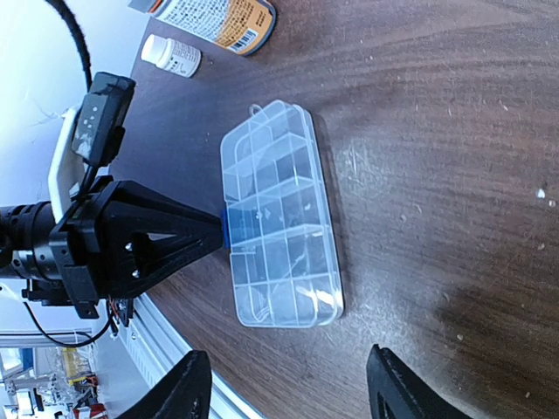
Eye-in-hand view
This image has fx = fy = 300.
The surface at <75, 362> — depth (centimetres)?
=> 59.2 centimeters
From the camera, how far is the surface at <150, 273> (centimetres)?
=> 18.2 centimeters
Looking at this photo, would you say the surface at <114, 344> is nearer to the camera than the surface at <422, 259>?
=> no
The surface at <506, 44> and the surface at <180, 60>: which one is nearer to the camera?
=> the surface at <506, 44>
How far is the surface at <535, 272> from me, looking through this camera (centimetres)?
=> 8.6 centimeters
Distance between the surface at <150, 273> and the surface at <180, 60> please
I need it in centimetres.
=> 21.4 centimeters
